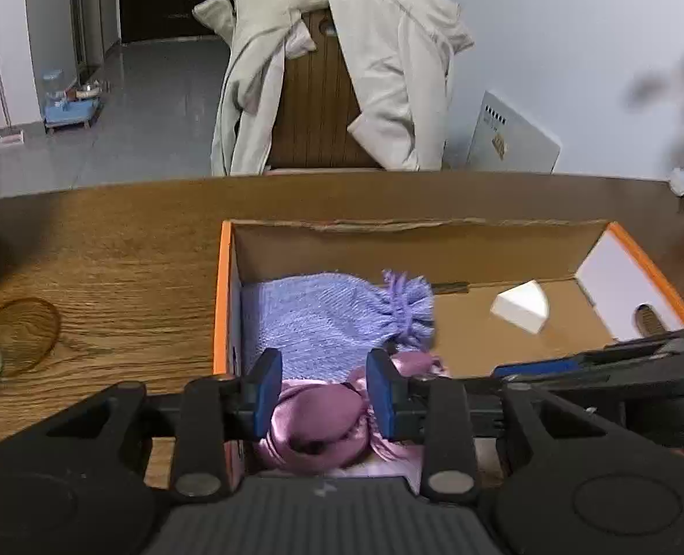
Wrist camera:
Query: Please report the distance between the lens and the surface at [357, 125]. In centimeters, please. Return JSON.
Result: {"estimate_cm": 91.1}
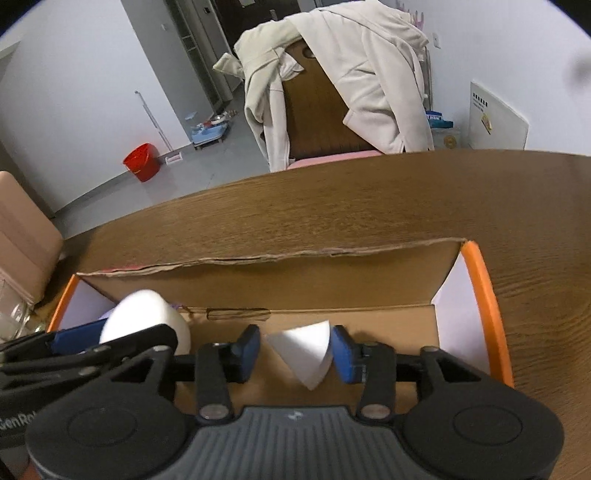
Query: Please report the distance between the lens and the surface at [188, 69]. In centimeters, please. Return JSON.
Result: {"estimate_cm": 220.4}
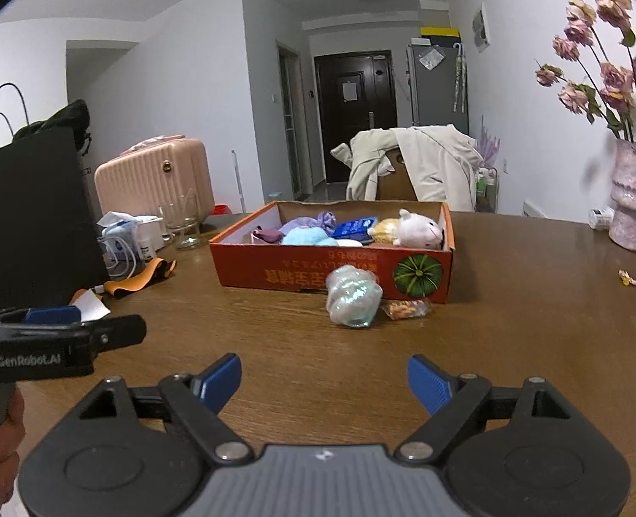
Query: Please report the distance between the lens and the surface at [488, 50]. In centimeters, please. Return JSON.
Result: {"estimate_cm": 157.9}
